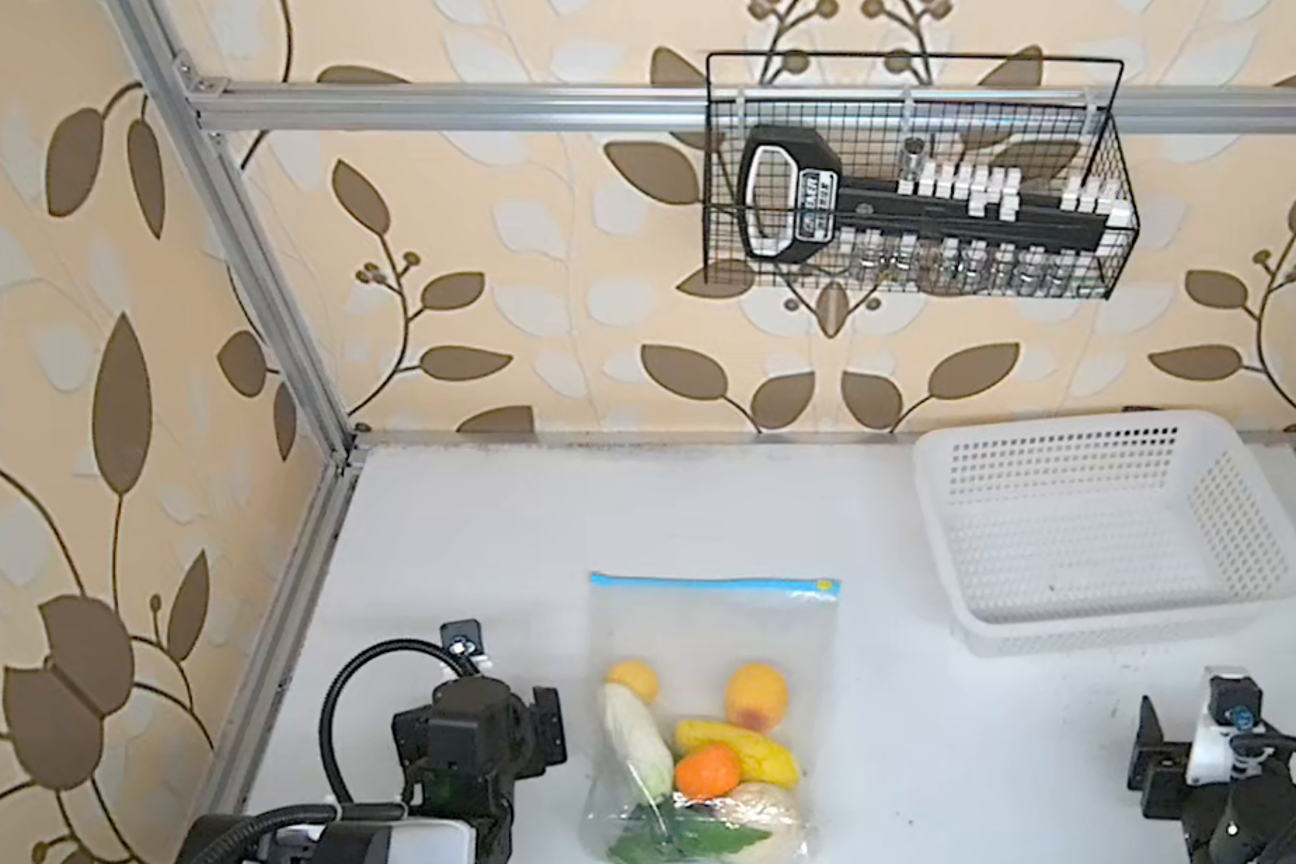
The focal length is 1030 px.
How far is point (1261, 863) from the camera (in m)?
0.66
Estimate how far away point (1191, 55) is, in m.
0.91
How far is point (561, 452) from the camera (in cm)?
122.4
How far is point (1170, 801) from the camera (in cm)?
81.5
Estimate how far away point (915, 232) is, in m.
0.87
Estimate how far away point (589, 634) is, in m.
1.06
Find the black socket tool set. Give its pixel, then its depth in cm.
(798, 201), 85.6 cm
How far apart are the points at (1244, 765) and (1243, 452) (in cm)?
45.4
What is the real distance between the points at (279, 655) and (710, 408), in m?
0.54
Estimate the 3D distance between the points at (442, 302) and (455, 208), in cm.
12.1
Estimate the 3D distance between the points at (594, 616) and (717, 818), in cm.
30.1
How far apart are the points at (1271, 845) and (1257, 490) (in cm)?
49.5
